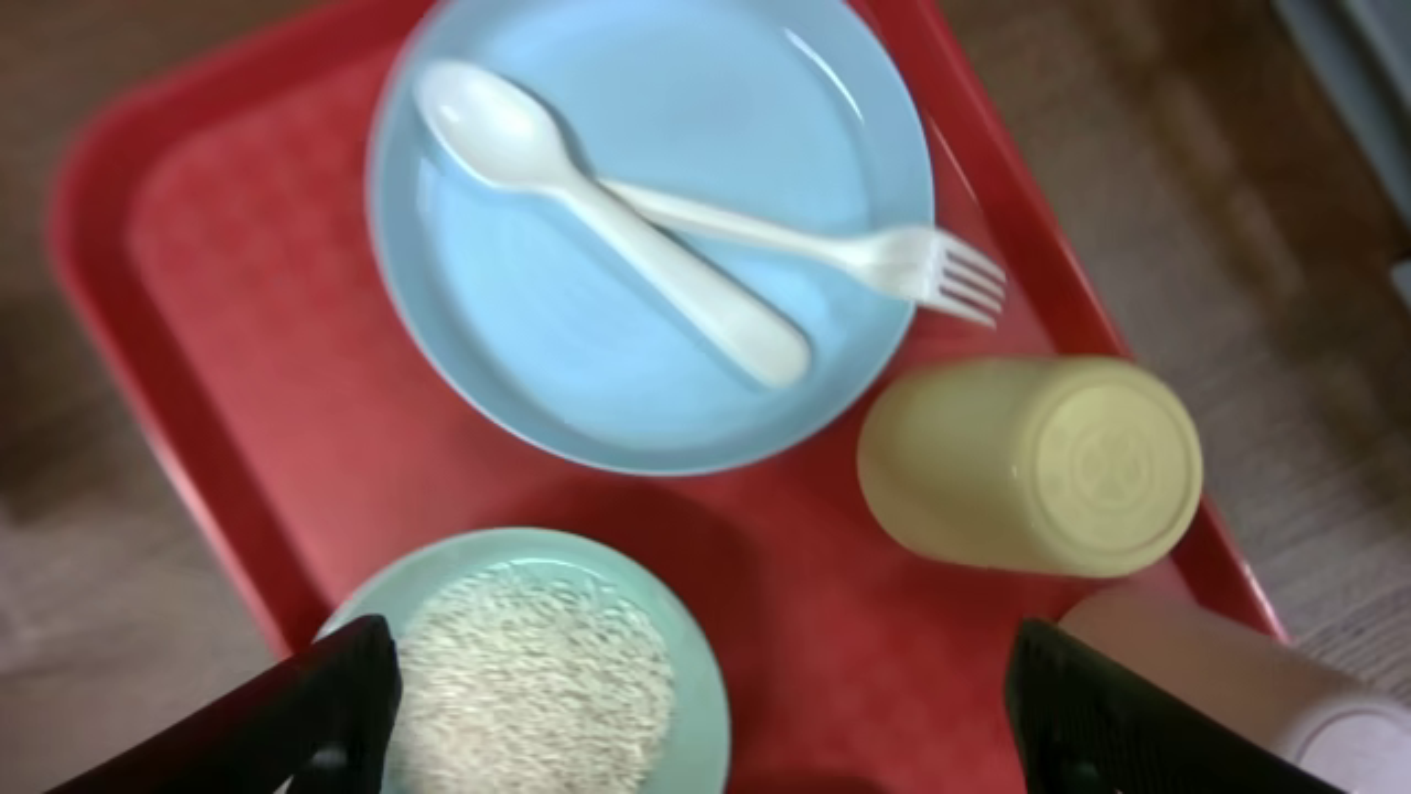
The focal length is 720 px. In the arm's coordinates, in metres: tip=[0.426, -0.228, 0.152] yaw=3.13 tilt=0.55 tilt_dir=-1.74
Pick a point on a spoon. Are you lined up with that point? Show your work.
Spoon: at (620, 230)
Where the gripper would land: (660, 534)
Error right in the image ≈ -0.016 m
Error up in the image ≈ 0.103 m
Image right, in the arm's axes = (cos(yaw), sin(yaw)) = (cos(3.13), sin(3.13)) = (-1.000, 0.012)
Image up, in the arm's axes = (-sin(yaw), cos(yaw)) = (-0.012, -1.000)
Move = error right × image right + error up × image up = -0.016 × (-1.000, 0.012) + 0.103 × (-0.012, -1.000) = (0.015, -0.103) m
Target = tip + move = (0.426, -0.228) + (0.015, -0.103) = (0.441, -0.331) m
Length of the move = √(0.015² + (-0.103)²) = 0.104 m
Lined up (within 0.02 m)? 0.104 ≥ 0.02, so no
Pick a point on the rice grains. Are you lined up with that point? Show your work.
Rice grains: at (532, 671)
Where the gripper would land: (660, 534)
Error right in the image ≈ -0.041 m
Error up in the image ≈ -0.042 m
Image right, in the arm's axes = (cos(yaw), sin(yaw)) = (cos(3.13), sin(3.13)) = (-1.000, 0.012)
Image up, in the arm's axes = (-sin(yaw), cos(yaw)) = (-0.012, -1.000)
Move = error right × image right + error up × image up = -0.041 × (-1.000, 0.012) + (-0.042) × (-0.012, -1.000) = (0.042, 0.042) m
Target = tip + move = (0.426, -0.228) + (0.042, 0.042) = (0.468, -0.186) m
Length of the move = √(0.042² + 0.042²) = 0.059 m
Lined up (within 0.02 m)? 0.059 ≥ 0.02, so no
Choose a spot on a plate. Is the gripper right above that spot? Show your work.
Plate: at (554, 331)
Where the gripper would land: (660, 534)
Error right in the image ≈ -0.038 m
Error up in the image ≈ 0.069 m
Image right, in the arm's axes = (cos(yaw), sin(yaw)) = (cos(3.13), sin(3.13)) = (-1.000, 0.012)
Image up, in the arm's axes = (-sin(yaw), cos(yaw)) = (-0.012, -1.000)
Move = error right × image right + error up × image up = -0.038 × (-1.000, 0.012) + 0.069 × (-0.012, -1.000) = (0.037, -0.069) m
Target = tip + move = (0.426, -0.228) + (0.037, -0.069) = (0.463, -0.297) m
Length of the move = √(0.037² + (-0.069)²) = 0.078 m
Lined up (within 0.02 m)? 0.078 ≥ 0.02, so no
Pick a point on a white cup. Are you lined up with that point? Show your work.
White cup: at (1257, 671)
Where the gripper would land: (660, 534)
Error right in the image ≈ 0.163 m
Error up in the image ≈ -0.031 m
Image right, in the arm's axes = (cos(yaw), sin(yaw)) = (cos(3.13), sin(3.13)) = (-1.000, 0.012)
Image up, in the arm's axes = (-sin(yaw), cos(yaw)) = (-0.012, -1.000)
Move = error right × image right + error up × image up = 0.163 × (-1.000, 0.012) + (-0.031) × (-0.012, -1.000) = (-0.163, 0.033) m
Target = tip + move = (0.426, -0.228) + (-0.163, 0.033) = (0.263, -0.195) m
Length of the move = √((-0.163)² + 0.033²) = 0.166 m
Lined up (within 0.02 m)? 0.166 ≥ 0.02, so no
